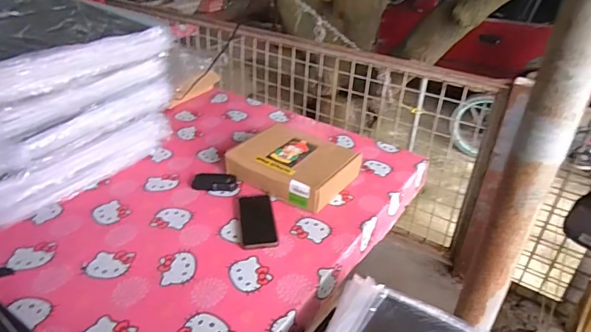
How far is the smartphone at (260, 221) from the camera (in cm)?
91.0
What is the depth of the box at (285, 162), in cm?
105.0
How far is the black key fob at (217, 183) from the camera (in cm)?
102.5
